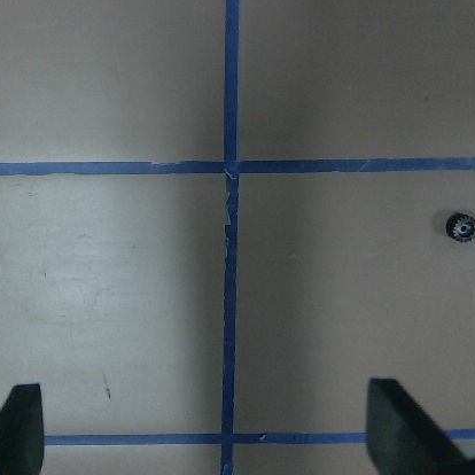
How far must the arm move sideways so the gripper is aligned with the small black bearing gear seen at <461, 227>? right by 0.226 m
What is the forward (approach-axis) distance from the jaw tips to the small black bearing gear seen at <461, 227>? 0.268 m
